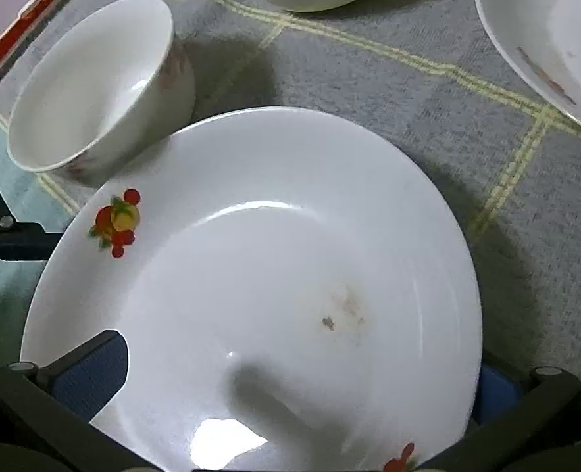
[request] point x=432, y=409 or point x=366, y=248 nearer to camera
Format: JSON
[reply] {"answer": "point x=432, y=409"}
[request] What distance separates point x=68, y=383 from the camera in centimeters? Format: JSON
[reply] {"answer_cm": 9.8}
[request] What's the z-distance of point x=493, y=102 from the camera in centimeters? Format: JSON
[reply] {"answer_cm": 18.4}
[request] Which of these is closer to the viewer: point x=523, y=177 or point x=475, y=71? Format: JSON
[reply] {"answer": "point x=523, y=177"}
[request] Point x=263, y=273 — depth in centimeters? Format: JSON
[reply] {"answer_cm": 17.9}
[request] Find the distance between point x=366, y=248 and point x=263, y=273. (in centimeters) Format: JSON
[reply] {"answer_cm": 4.0}
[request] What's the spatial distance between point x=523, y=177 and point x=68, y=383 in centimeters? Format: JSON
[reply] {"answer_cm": 16.2}
